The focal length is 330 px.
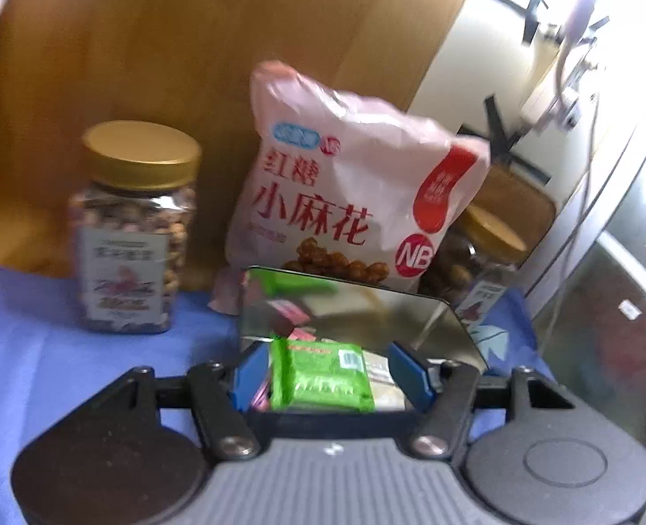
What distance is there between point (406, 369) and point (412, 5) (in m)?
0.30

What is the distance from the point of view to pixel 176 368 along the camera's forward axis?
0.24m

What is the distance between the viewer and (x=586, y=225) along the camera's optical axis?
45.4 cm

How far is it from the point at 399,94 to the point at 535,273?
0.46 meters

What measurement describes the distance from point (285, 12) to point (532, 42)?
0.996 feet

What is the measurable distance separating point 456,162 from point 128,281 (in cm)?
30.3

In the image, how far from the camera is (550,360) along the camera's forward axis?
495 millimetres

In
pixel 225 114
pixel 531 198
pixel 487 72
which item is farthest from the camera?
pixel 531 198

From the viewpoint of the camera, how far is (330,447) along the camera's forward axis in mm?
60

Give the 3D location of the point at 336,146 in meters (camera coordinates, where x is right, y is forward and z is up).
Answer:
(0.010, 0.241, 0.089)

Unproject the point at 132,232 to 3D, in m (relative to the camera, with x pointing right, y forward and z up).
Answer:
(-0.128, 0.194, 0.021)

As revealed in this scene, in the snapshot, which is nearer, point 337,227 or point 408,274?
point 337,227

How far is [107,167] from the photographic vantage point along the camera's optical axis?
16.7cm

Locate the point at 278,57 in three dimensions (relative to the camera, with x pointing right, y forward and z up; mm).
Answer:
(-38, 233, 170)

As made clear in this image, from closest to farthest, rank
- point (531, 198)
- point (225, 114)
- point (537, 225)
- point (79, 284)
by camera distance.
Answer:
1. point (79, 284)
2. point (225, 114)
3. point (531, 198)
4. point (537, 225)

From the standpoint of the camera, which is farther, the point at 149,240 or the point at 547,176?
the point at 547,176

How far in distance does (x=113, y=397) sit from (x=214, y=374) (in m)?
0.03

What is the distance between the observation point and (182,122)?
9.62 inches

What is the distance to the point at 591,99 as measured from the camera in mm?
352

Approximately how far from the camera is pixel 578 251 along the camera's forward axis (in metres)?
0.47

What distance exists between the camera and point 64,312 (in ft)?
0.72

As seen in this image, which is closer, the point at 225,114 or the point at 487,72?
the point at 225,114

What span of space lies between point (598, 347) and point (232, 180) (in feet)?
2.04
